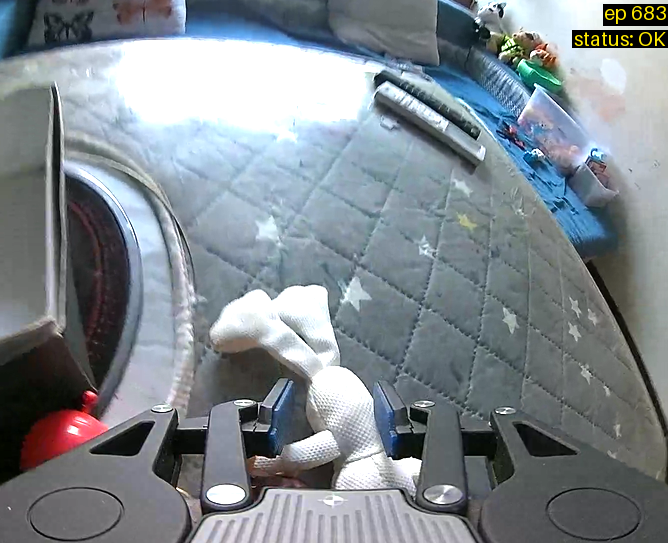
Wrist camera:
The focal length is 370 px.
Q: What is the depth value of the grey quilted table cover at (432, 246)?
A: 0.304 m.
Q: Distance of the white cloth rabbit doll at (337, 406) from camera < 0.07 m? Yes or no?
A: No.
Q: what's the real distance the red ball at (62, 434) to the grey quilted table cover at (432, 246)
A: 0.285 m.
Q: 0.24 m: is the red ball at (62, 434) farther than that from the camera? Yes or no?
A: No.
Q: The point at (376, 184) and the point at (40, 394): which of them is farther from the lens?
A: The point at (376, 184).
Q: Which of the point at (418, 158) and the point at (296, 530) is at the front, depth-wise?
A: The point at (296, 530).
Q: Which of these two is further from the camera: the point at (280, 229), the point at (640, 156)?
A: The point at (640, 156).
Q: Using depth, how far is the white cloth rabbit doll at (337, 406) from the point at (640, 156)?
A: 1.953 m.
